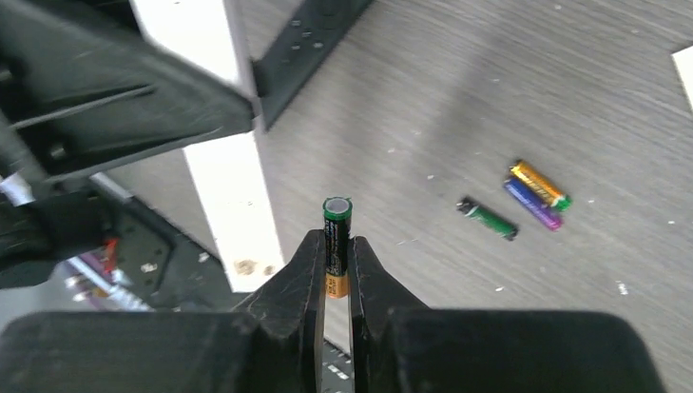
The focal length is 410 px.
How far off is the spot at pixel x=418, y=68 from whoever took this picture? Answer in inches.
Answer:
11.2 in
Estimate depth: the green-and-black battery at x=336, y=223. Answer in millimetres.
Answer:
131 mm
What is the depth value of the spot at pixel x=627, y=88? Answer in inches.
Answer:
9.6 in
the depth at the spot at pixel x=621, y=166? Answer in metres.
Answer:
0.253 m
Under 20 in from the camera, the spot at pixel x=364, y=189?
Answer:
yes
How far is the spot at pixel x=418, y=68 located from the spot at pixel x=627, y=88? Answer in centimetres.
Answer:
12.7 cm
